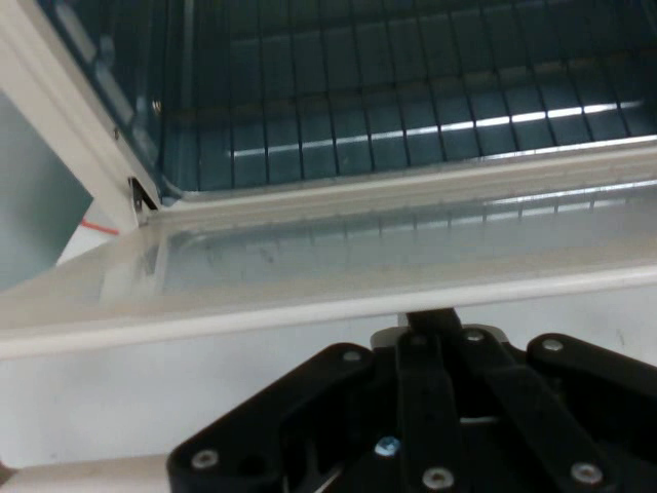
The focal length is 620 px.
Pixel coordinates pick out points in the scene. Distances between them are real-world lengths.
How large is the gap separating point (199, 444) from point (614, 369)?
8.8 centimetres

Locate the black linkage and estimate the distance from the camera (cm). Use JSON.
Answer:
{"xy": [430, 421], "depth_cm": 10.9}

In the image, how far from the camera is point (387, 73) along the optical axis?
44.6cm

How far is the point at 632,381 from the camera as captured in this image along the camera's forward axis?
0.130 meters

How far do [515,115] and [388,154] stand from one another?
9.0 cm

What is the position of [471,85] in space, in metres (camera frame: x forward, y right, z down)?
(0.437, 0.100, -0.112)

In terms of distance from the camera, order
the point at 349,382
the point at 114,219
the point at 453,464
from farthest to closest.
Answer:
1. the point at 114,219
2. the point at 349,382
3. the point at 453,464

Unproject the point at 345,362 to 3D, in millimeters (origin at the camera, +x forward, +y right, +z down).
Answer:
(139, 4, 26)

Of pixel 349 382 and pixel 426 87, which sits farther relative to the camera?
pixel 426 87

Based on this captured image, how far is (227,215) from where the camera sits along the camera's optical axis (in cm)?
40.2

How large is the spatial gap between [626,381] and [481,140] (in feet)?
1.014

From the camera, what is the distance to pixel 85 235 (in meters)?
0.477

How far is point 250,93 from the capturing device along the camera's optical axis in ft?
1.478

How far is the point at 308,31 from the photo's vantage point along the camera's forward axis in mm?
459

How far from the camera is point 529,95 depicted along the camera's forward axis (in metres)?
0.431

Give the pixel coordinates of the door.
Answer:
[308, 308]

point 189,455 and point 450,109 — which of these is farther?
point 450,109

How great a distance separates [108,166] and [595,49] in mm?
332

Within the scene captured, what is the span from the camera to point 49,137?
0.326 metres
